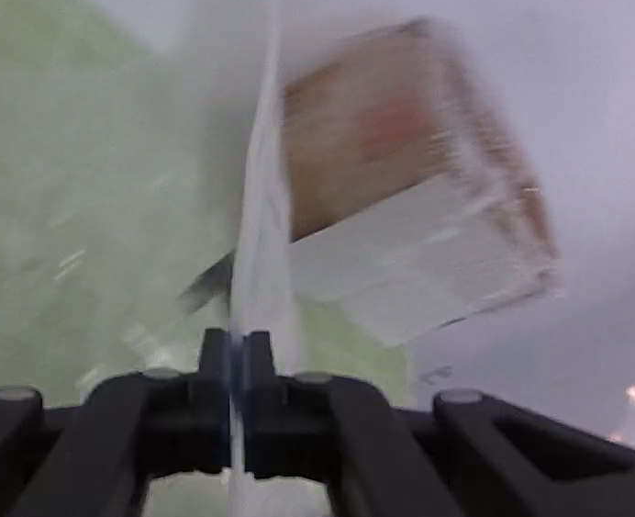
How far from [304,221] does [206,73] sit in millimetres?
126

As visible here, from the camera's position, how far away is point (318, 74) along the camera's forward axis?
0.44 metres

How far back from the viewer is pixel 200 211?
385 millimetres

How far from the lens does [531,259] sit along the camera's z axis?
1.455ft

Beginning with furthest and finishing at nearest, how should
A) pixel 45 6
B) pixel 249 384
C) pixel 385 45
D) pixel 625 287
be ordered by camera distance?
pixel 625 287 → pixel 385 45 → pixel 45 6 → pixel 249 384

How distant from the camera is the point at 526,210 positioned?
407 millimetres

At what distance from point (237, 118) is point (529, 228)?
0.21 meters

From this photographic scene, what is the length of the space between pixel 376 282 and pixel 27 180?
25.5cm

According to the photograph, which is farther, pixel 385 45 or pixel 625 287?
pixel 625 287

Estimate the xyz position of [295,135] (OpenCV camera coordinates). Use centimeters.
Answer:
(-1.3, -7.7, 42.3)

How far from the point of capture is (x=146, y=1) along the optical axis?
0.40m

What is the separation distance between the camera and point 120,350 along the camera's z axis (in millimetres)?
287

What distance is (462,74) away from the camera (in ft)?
1.32

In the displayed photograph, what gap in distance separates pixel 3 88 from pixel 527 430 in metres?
0.28

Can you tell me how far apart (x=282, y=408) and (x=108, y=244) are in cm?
22.2

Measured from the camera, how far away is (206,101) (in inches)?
17.49

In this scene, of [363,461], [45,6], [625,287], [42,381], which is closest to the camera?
[363,461]

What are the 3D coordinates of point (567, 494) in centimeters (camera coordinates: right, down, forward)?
(2.8, 2.6, 6.8)

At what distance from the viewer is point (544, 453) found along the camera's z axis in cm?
8.3

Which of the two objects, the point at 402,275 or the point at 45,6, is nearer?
the point at 45,6

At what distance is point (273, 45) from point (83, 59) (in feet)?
0.43

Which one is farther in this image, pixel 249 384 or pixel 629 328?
pixel 629 328

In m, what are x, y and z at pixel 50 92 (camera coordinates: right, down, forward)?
(-0.133, -0.082, 0.312)
